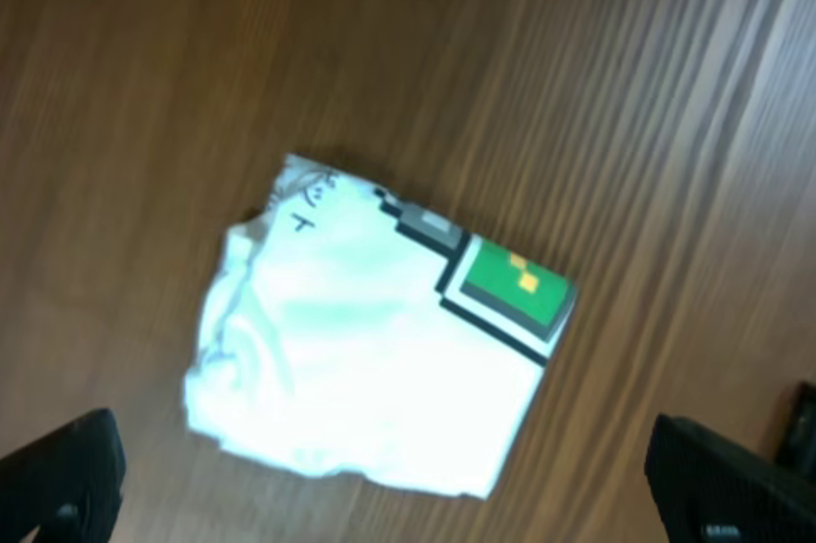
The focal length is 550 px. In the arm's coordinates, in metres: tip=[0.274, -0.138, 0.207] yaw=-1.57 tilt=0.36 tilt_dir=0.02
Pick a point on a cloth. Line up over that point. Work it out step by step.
Cloth: pixel (381, 324)
Going straight down, the gripper lands at: (402, 281)
Offset right in the picture ≈ -0.010 m
Offset up in the picture ≈ -0.023 m
Picture right, in the arm's axes = (cos(yaw), sin(yaw)) = (cos(-1.57), sin(-1.57)) = (0.001, -1.000)
Picture up, in the arm's axes = (-sin(yaw), cos(yaw)) = (1.000, 0.001)
Move = offset right × picture right + offset up × picture up = -0.010 × (0.001, -1.000) + (-0.023) × (1.000, 0.001) = (-0.023, 0.010) m
Goal = tip + move = (0.274, -0.138) + (-0.023, 0.010) = (0.251, -0.128) m
Distance to move = √((-0.023)² + 0.010²) = 0.025 m
Lined up already (within 0.02 m)? 0.025 ≥ 0.02, so no
